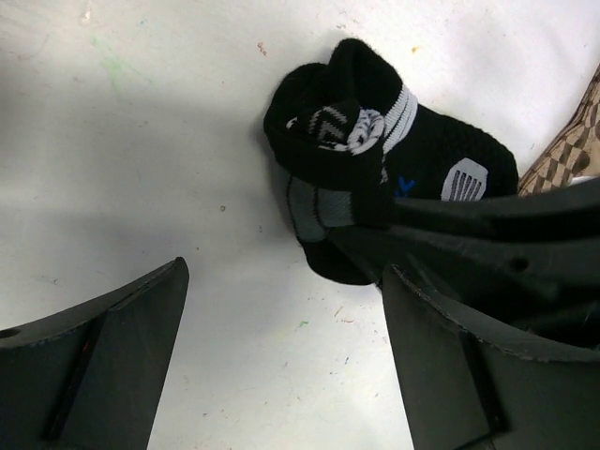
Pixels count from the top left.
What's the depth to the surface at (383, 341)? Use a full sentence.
The surface at (383, 341) sits 309 mm from the camera.
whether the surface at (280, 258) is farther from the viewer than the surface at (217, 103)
yes
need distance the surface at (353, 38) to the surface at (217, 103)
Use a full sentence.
The surface at (217, 103) lies at a distance from the surface at (353, 38) of about 81 mm.
